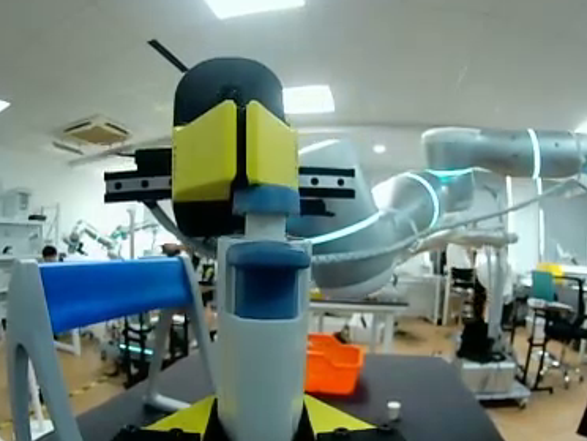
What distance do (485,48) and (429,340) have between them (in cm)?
325.7

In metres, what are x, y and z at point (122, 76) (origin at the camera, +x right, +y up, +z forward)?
(-1.496, 1.381, 2.584)

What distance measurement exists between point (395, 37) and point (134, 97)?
8.253ft

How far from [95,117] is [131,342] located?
2636mm

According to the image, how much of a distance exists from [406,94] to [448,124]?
0.98 metres

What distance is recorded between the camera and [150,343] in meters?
2.50

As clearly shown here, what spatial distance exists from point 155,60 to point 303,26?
1.25 m

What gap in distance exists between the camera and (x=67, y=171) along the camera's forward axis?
15.042 feet

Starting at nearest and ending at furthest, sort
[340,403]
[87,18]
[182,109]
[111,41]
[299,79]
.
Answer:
[182,109] → [340,403] → [87,18] → [111,41] → [299,79]

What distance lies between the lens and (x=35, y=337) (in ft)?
0.69

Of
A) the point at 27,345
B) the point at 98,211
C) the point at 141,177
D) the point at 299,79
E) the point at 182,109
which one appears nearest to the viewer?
the point at 141,177

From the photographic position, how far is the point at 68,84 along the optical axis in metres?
2.48

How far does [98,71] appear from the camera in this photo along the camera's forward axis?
2417 millimetres

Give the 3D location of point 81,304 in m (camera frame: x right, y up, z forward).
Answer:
(-0.211, -0.078, 0.279)

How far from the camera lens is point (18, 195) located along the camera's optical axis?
3.41 meters

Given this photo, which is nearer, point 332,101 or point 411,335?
point 332,101

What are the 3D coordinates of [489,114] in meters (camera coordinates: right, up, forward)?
(2.287, 1.301, 3.291)

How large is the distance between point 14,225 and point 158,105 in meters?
2.71

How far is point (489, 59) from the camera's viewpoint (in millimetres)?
2251

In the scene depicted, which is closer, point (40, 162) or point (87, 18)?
point (87, 18)

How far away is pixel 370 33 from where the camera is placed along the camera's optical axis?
87.72 inches

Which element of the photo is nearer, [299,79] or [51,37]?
[51,37]

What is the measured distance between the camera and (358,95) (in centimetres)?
330.3
